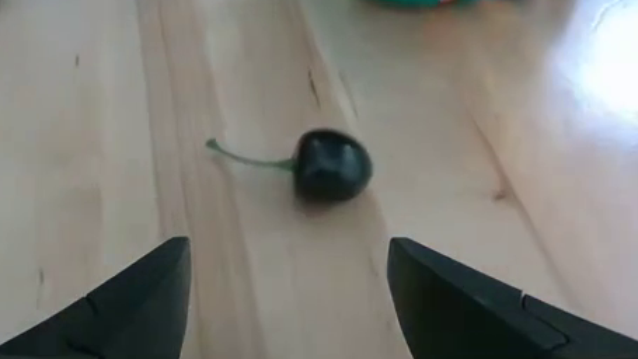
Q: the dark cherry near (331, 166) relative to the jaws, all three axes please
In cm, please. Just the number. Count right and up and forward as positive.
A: [1.0, 1.2, 3.2]
